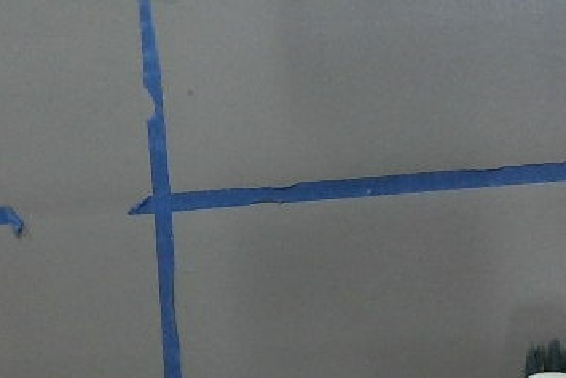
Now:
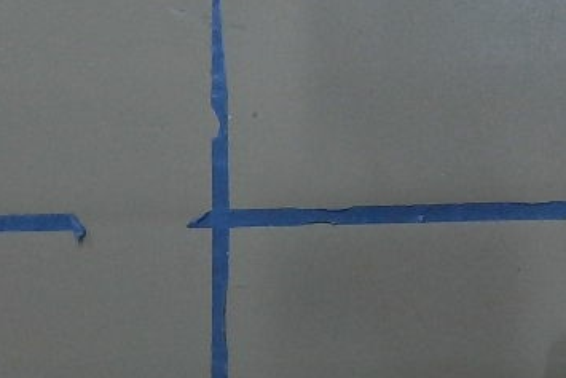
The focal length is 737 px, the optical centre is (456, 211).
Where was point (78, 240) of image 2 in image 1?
[16, 233]
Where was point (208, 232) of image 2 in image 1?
[149, 218]
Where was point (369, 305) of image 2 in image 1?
[321, 284]
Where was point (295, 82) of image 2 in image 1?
[230, 56]
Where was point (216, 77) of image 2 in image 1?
[146, 55]
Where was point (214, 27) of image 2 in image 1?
[141, 3]
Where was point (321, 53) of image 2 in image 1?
[255, 24]
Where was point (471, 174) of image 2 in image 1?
[418, 143]
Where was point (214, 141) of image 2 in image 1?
[150, 122]
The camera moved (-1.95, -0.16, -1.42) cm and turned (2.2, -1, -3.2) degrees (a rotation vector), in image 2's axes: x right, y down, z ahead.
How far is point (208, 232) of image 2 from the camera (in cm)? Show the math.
Same point in image 1: (149, 218)
Lens distortion: small
Without the rotation = (149, 218) rotated by (-2.2, 1, 3.2) degrees = (163, 229)
Shift in x = 163 - 208 = -45 px
Pixels from centre = 163 - 456 = -293 px
Depth = (focal length * move right - pixels from centre * move ahead) / shift = (737 * (-1.95) - (-293) * (-1.42)) / (-45) = (-1437.15 - 416.06) / (-45) = -1853.21 / (-45) = 41.2 cm
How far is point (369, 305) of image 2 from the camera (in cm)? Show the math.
Same point in image 1: (321, 284)
Lens distortion: small
Without the rotation = (321, 284) rotated by (-2.2, 1, 3.2) degrees = (329, 305)
Shift in x = 329 - 369 = -40 px
Pixels from centre = 329 - 456 = -127 px
Depth = (focal length * move right - pixels from centre * move ahead) / shift = (737 * (-1.95) - (-127) * (-1.42)) / (-40) = (-1437.15 - 180.34) / (-40) = -1617.49 / (-40) = 40.4 cm
